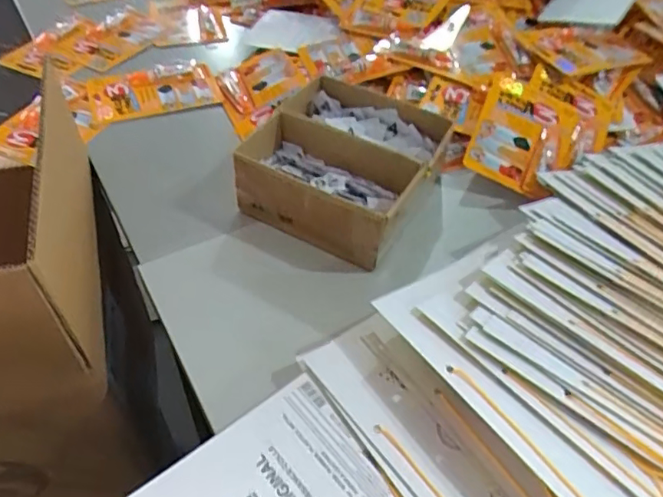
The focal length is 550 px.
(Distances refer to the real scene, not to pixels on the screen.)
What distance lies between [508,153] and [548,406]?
302mm

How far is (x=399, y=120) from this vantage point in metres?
0.568

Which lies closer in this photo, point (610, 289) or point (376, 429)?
point (376, 429)

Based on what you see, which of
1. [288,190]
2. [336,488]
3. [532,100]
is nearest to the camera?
[336,488]

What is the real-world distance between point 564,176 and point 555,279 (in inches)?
6.10

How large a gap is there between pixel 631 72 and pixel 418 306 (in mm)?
464

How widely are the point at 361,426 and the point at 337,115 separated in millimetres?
334

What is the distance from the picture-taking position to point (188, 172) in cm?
60.7

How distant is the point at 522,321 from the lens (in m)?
0.405

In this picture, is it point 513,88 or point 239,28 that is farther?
point 239,28

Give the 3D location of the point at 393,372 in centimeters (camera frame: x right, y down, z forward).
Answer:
(4.7, 9.3, 41.8)

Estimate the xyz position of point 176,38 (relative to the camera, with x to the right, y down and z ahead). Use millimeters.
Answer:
(-209, -283, 747)

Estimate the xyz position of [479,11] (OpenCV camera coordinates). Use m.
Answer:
(0.187, -0.299, 0.699)

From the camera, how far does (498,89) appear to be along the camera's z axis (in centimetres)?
61.1

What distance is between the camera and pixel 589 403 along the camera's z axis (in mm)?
370

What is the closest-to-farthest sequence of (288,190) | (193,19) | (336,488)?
(336,488), (288,190), (193,19)

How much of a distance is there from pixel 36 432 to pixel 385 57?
1.752 feet

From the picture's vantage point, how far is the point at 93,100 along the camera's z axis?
0.691 meters

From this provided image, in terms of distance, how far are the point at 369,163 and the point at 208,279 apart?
192mm

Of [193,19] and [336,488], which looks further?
[193,19]

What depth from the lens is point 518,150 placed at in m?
0.591

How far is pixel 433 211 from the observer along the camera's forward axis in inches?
22.42

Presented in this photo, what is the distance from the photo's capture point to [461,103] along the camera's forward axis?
0.637 metres
